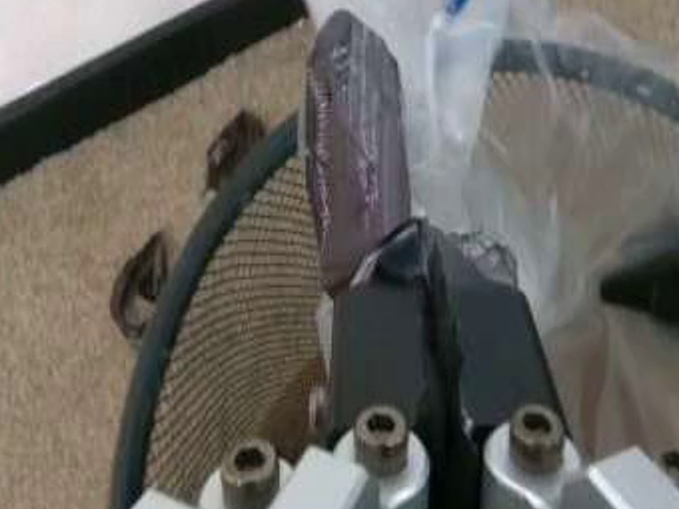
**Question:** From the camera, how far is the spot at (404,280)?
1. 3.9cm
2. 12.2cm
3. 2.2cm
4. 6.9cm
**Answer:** 2

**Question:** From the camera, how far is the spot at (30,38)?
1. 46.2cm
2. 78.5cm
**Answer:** 1

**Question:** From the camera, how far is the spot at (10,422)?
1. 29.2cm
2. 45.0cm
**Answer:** 2

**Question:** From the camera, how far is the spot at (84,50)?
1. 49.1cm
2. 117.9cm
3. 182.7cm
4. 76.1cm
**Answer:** 1

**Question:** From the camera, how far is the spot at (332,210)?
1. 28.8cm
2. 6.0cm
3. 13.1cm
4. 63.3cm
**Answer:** 3

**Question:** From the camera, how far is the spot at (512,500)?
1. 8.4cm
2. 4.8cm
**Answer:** 1

